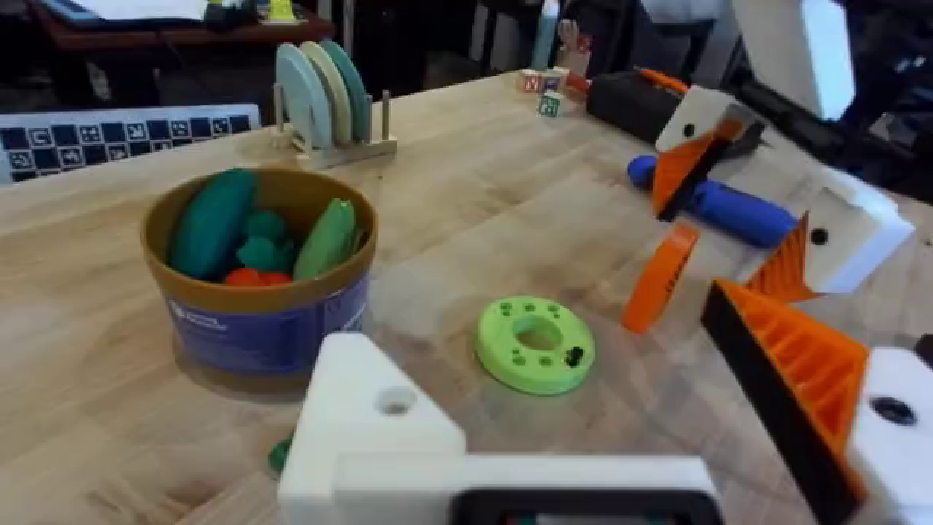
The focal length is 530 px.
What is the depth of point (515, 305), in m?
0.416
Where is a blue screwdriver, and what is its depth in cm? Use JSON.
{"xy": [723, 204], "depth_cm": 59.2}
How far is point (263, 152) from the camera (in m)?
0.604
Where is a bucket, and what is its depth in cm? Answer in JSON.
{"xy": [263, 315], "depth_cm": 28.4}
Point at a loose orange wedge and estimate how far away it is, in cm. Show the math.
Location: (659, 277)
Opposite edges: (631, 331), (686, 223)
Size in the image = √((686 − 631)² + (331 − 223)²) = 121 px
True size ≈ 9.7 cm
Depth = focal length × true size ÷ size in the image = 530 × 9.7 ÷ 121 = 42.5 cm
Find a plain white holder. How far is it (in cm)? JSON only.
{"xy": [365, 423], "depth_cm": 10.3}
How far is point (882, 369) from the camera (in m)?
0.119
